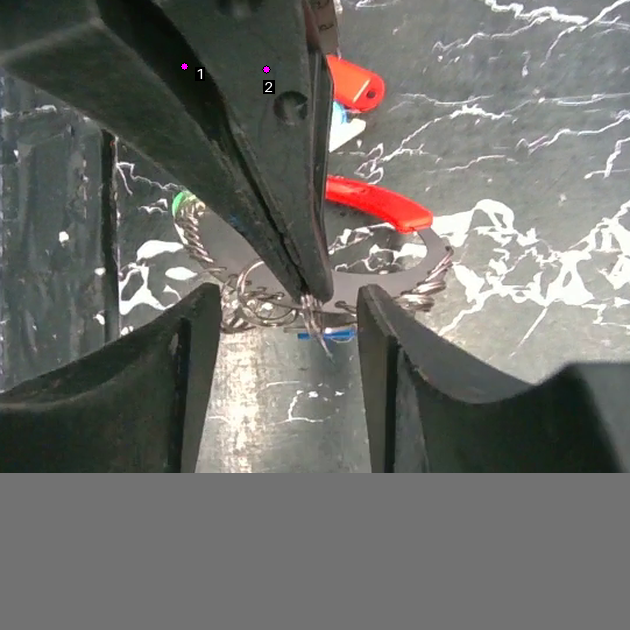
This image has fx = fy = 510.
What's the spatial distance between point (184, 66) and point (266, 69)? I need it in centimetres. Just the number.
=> 1.8
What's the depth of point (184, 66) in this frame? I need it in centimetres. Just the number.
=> 10.5
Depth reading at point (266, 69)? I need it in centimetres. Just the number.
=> 10.1
